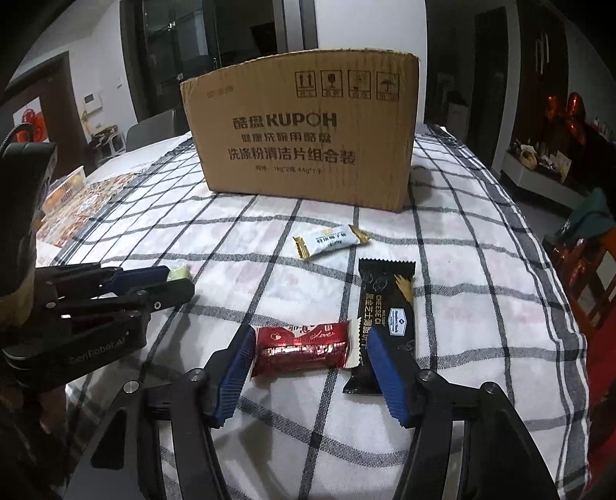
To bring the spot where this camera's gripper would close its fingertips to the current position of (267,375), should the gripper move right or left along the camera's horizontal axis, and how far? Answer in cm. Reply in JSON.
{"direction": "left", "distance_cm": 2.6}

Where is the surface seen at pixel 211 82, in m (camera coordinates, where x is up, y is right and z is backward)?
(0.174, -0.095, -0.160)

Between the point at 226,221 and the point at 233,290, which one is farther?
the point at 226,221

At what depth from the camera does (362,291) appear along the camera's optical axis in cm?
14.8

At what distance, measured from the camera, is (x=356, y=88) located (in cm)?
13.9

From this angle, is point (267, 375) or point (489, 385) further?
point (267, 375)

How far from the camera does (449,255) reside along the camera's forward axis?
17.4cm

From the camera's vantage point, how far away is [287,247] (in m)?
0.194

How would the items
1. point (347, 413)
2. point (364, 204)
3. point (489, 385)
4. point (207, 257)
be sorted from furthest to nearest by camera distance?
point (364, 204)
point (207, 257)
point (347, 413)
point (489, 385)

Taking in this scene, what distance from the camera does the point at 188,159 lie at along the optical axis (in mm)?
415

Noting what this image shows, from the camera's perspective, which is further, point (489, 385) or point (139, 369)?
point (139, 369)

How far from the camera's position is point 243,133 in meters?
0.198

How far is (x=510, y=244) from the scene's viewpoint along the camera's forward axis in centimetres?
17.6

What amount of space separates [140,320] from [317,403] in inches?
3.92

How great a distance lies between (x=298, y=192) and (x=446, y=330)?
18.6 cm

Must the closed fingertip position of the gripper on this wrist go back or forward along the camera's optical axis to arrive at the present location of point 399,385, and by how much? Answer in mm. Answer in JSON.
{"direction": "back", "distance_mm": 59}

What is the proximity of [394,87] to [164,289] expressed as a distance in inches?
8.41

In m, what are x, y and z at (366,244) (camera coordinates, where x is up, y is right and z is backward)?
(0.017, 0.045, -0.190)

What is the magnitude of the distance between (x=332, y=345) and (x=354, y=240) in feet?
0.308

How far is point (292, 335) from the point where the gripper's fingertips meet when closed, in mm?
15

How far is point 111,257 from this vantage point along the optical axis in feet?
0.691

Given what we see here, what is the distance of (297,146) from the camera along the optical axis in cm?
19.5

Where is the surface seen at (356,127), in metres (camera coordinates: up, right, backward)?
(0.110, 0.036, -0.165)

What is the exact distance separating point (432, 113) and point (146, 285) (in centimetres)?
360.5

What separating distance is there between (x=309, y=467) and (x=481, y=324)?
137 millimetres

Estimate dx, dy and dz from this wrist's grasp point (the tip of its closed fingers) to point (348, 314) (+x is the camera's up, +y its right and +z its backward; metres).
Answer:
(0.005, 0.022, -0.017)

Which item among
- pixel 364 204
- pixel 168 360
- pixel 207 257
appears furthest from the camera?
pixel 364 204
